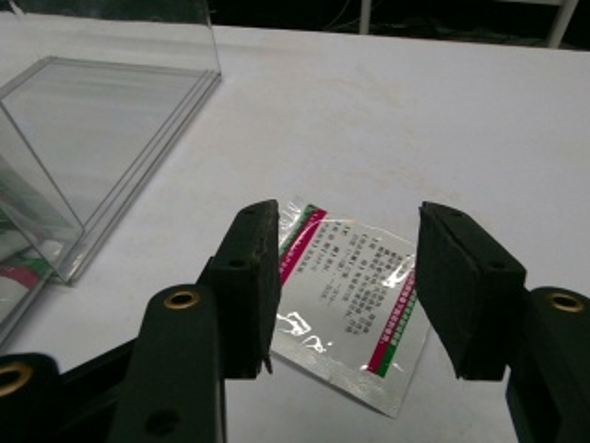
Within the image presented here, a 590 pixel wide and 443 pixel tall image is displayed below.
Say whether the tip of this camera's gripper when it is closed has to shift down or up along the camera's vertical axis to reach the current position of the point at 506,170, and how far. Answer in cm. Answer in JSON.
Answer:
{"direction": "up", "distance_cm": 3.5}

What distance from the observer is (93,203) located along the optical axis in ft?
0.69

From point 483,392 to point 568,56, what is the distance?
29.0cm

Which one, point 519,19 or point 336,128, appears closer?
point 336,128

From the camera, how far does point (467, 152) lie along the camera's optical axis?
0.763 ft

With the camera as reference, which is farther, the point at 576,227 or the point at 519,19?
the point at 519,19

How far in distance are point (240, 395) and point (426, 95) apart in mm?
227

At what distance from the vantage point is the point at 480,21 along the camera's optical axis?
1805mm

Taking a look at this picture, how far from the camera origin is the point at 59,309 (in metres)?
0.18

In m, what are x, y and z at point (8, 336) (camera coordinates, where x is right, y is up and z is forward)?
(-0.114, -0.046, 0.165)

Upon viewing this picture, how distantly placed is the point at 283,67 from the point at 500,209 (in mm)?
192

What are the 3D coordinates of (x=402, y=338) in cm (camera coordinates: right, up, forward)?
(4.2, -4.6, 15.5)

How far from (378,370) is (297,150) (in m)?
0.14

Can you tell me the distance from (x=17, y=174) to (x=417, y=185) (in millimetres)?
180

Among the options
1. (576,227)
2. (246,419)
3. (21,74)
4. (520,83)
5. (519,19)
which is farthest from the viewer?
(519,19)

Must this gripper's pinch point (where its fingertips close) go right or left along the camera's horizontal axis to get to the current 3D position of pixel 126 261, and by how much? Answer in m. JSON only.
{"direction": "left", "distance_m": 0.093}

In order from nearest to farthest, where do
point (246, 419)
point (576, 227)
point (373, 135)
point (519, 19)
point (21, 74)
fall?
1. point (246, 419)
2. point (576, 227)
3. point (373, 135)
4. point (21, 74)
5. point (519, 19)

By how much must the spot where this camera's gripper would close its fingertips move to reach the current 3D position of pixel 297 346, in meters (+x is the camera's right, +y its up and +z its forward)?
(-0.014, -0.042, 0.045)

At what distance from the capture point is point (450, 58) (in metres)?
0.31

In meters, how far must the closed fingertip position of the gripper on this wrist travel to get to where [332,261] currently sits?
0.06

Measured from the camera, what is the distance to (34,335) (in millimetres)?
168

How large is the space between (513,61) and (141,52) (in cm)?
28.0

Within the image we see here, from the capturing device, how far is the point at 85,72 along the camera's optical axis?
12.16 inches

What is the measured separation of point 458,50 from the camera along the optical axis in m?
0.31

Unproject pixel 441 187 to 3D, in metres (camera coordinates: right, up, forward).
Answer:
(0.080, 0.019, 0.215)

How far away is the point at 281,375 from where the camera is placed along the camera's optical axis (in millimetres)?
152

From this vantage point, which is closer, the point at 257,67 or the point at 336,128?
the point at 336,128
